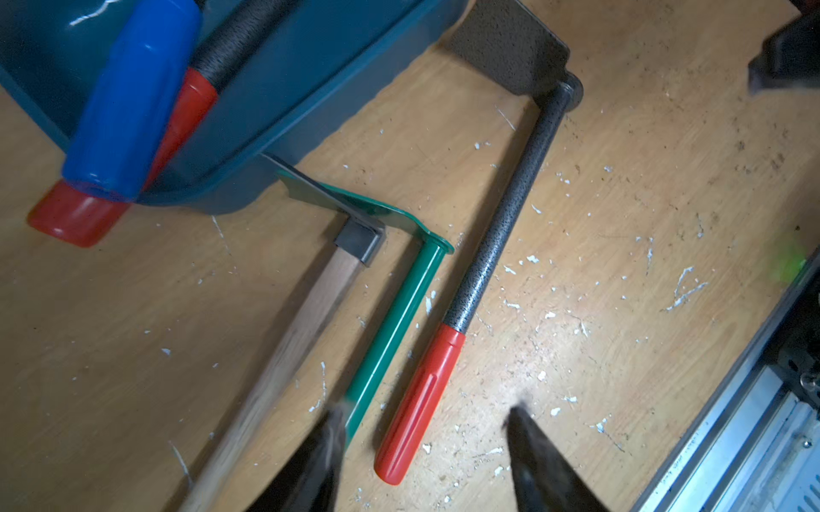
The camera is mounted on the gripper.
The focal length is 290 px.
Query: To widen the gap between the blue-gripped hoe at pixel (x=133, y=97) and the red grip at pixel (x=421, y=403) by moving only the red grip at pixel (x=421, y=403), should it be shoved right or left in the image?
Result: Right.
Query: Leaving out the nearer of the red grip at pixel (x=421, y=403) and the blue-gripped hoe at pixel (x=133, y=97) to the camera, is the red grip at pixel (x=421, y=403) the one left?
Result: Yes.
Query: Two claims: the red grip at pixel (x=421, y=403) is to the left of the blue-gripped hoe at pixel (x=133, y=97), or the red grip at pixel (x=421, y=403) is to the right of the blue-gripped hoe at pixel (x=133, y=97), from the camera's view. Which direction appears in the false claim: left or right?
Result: Left.
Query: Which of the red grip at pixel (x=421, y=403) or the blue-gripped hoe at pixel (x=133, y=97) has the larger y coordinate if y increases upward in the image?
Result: The blue-gripped hoe.
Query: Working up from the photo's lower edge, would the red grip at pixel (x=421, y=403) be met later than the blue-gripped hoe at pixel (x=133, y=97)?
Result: No.
